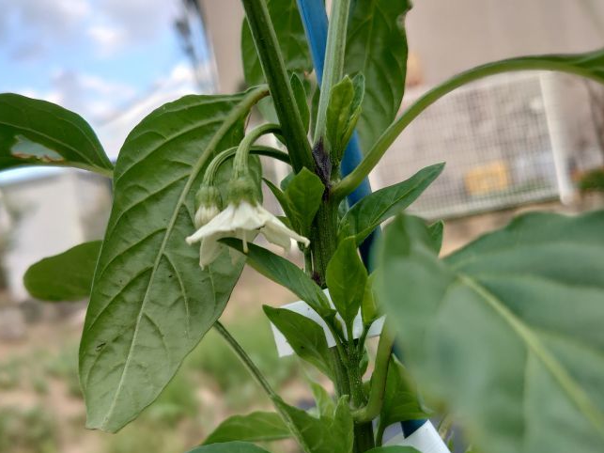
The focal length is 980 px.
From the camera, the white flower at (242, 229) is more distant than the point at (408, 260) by 4.5 cm.
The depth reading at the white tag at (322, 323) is 24.1 cm.
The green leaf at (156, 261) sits 23.7 cm from the camera.
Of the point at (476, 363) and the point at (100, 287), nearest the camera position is the point at (476, 363).
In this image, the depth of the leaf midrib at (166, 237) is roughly 23.8 cm.
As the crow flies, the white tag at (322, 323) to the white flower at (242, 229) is 3.8 cm.
